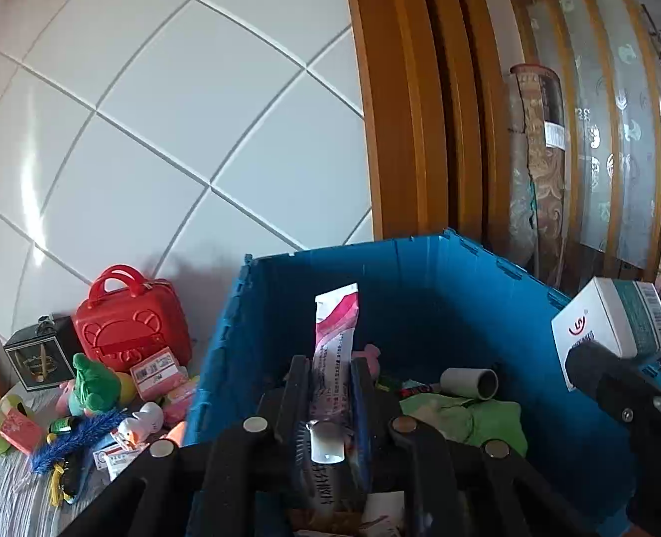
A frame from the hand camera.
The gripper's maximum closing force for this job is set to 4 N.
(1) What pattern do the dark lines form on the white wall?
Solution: The dark lines form a diagonal grid of diamond shapes.
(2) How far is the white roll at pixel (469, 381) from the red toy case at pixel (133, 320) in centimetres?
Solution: 70.8 cm.
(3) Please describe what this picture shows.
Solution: A black gripper holds a pink and white tube-like item over an open blue crate containing assorted items, with a red case and other small objects to the left and a white tiled wall behind.
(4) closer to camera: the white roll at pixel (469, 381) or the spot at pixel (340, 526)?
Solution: The spot at pixel (340, 526).
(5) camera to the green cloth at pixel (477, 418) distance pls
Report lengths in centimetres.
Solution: 33.6 cm.
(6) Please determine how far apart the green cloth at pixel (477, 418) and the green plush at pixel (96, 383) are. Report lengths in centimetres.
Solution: 69.7 cm.
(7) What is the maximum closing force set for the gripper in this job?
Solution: The maximum closing force is set to 4 N.
